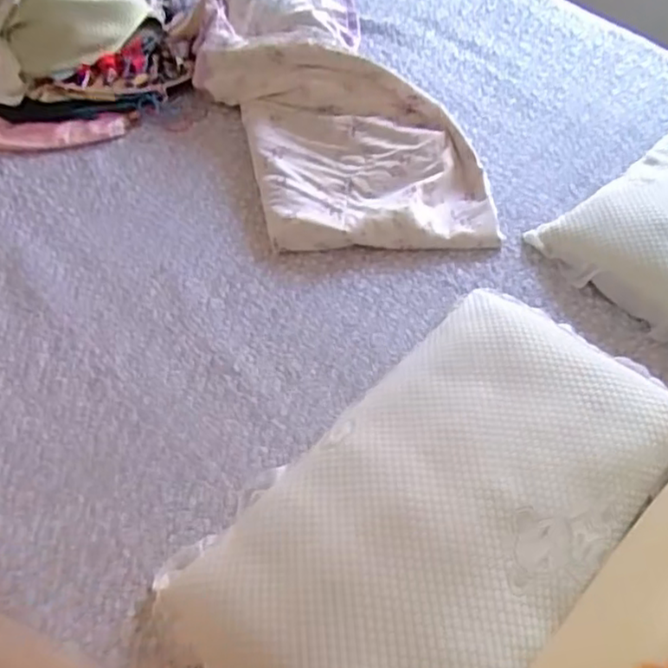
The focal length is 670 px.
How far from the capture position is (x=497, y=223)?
1.228m

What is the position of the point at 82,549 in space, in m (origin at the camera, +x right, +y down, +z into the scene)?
(-0.341, 0.295, 0.973)

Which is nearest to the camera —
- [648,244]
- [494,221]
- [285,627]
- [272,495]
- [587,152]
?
[285,627]

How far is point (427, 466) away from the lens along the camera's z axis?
2.920 feet

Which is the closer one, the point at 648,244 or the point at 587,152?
the point at 648,244

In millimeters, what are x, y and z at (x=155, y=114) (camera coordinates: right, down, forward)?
(-368, -458, 1446)

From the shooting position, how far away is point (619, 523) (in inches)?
33.15

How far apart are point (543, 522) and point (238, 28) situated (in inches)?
50.32

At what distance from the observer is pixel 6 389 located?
3.704 feet

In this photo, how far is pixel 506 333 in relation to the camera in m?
1.007

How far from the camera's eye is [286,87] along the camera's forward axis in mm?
1370

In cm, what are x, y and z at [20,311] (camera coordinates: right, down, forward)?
(-52.8, -4.0, 121.3)

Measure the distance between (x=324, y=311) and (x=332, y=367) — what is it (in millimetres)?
116

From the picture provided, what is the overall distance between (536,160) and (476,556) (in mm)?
850

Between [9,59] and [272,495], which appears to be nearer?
[272,495]

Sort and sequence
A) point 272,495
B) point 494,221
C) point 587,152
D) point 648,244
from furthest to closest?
point 587,152, point 494,221, point 648,244, point 272,495

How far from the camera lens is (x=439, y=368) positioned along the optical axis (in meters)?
1.000

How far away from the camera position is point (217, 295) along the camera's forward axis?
120.4 cm

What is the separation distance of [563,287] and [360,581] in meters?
0.630

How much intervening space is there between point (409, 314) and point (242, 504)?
417 mm

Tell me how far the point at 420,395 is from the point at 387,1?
1.140 meters

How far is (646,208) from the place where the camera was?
1.133 metres

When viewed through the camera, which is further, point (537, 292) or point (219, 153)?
point (219, 153)
